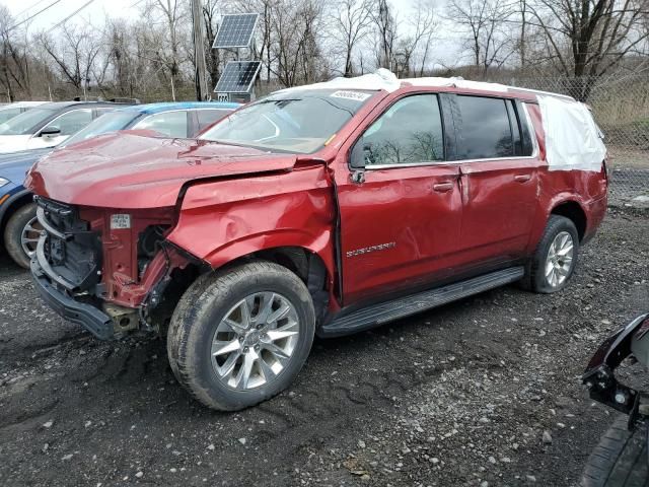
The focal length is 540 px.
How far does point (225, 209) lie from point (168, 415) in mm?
1224

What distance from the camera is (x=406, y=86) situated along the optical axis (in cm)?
370

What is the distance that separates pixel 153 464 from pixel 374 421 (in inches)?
46.1

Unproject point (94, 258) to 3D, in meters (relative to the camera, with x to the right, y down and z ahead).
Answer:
(-1.25, 0.08, 2.92)

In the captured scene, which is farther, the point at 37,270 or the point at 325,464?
the point at 37,270

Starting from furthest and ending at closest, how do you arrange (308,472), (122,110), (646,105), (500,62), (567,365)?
(500,62)
(646,105)
(122,110)
(567,365)
(308,472)

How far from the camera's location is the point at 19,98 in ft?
127

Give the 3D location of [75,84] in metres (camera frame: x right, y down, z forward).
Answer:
(-18.58, -11.84, 40.03)

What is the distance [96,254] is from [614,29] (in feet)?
56.7

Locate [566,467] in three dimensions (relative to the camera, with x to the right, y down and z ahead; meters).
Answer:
(1.19, 1.10, 2.64)

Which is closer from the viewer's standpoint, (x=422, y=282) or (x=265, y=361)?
(x=265, y=361)

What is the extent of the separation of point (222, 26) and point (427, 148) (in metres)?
12.5

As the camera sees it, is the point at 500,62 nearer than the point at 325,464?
No

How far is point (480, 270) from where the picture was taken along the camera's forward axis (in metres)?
4.36

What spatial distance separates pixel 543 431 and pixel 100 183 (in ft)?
8.75

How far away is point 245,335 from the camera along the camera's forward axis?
2965mm

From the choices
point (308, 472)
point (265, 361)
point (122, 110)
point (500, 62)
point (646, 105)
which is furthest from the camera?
point (500, 62)

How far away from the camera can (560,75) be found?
16.5m

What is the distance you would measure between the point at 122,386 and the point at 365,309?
1.61 m

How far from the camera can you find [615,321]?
4484mm

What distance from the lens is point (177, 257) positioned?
9.00ft

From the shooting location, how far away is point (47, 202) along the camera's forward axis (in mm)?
3168

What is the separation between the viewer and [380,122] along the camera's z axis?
138 inches
